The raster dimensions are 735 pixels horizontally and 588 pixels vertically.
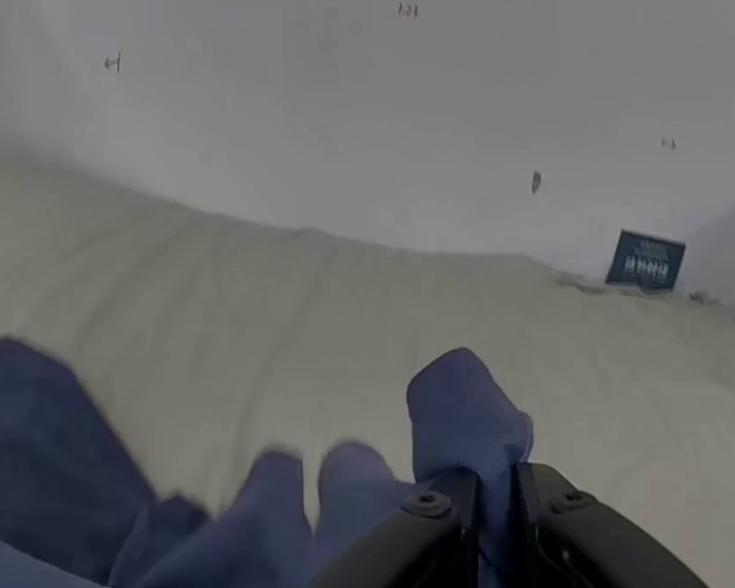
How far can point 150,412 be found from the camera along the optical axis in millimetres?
415

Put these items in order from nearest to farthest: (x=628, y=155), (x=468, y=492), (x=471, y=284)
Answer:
(x=468, y=492) → (x=471, y=284) → (x=628, y=155)

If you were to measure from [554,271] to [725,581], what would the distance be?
750mm

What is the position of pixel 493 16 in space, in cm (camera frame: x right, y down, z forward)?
(22.1, -54.1, 84.0)

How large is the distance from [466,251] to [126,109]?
82.7cm

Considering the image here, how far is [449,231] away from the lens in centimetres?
101.5

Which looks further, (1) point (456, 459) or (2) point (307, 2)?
(2) point (307, 2)

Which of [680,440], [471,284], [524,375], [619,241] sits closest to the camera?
[680,440]

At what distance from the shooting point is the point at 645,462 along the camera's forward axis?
419 mm

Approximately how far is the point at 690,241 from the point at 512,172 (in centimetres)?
46.0

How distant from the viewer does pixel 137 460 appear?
0.36m

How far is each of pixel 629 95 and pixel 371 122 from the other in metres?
0.54

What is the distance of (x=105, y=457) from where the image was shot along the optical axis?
13.59 inches

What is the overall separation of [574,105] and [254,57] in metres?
0.66

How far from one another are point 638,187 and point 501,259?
0.34 meters

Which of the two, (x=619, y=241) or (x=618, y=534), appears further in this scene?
(x=619, y=241)

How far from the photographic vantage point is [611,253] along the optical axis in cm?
98.8

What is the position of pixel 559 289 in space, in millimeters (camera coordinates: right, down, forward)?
(355, -6, 868)

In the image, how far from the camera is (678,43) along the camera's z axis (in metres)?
0.79

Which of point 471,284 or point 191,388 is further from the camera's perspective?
point 471,284

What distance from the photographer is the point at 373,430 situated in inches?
17.69

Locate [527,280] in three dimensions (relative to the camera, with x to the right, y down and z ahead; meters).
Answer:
(0.296, -0.023, 0.885)

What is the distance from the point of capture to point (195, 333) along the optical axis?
547 mm
